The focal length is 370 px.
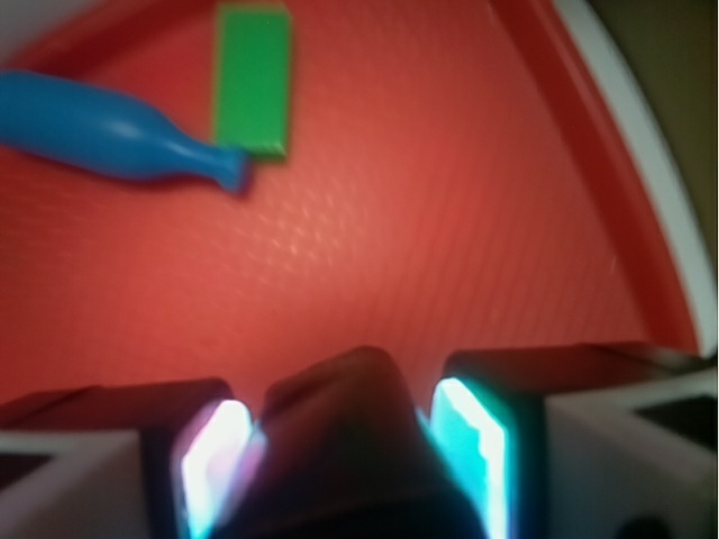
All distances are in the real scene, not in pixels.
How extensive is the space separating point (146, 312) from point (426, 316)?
0.443ft

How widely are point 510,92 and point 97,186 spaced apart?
21.1 cm

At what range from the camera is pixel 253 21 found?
0.171 metres

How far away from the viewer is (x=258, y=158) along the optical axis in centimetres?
17.5

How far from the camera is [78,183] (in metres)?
0.170

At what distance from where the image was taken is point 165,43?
172mm

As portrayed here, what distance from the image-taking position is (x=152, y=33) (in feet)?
0.558

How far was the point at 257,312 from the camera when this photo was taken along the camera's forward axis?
0.583ft

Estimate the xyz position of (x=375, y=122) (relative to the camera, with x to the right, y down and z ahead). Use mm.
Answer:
(17, -74, 180)

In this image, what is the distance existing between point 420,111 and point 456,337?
11.3 centimetres

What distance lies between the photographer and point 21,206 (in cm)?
16.8

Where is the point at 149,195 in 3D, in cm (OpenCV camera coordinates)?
(-9.1, -3.8, 17.3)

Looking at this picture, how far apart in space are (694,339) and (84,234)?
1.032ft

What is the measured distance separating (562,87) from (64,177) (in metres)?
0.251

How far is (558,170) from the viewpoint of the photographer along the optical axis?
18.7 centimetres

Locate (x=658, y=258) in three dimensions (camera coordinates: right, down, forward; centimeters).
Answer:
(16.4, -0.8, 17.9)

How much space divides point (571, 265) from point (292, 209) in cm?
14.5

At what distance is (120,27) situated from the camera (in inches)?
6.49
